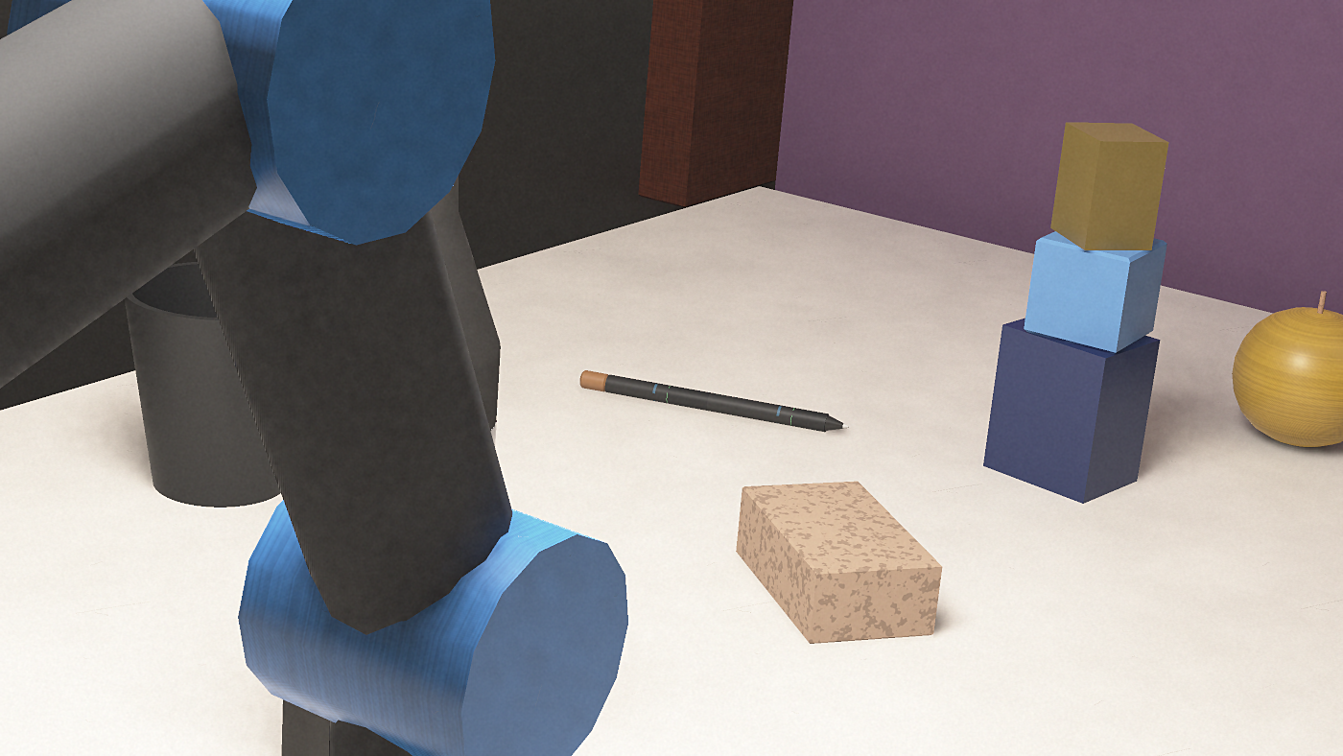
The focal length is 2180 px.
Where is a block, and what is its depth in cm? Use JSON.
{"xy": [1069, 413], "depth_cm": 92.1}
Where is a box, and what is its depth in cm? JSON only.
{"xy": [837, 562], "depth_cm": 77.6}
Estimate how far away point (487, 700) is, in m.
0.465
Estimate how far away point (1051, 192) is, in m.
1.324
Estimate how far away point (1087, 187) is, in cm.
89.8
